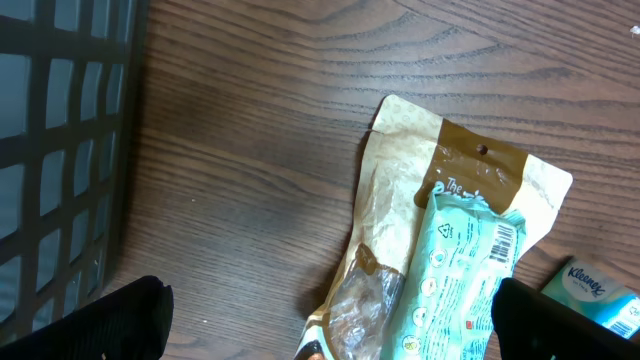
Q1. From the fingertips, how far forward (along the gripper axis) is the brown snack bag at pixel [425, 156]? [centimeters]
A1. 12.9 centimeters.

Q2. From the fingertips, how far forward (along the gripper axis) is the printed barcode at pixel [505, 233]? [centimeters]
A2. 10.7 centimeters.

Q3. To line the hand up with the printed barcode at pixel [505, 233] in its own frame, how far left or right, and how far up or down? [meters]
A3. Right: 0.123 meters and down: 0.054 meters.

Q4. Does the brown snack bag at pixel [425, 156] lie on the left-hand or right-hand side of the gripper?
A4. Right.

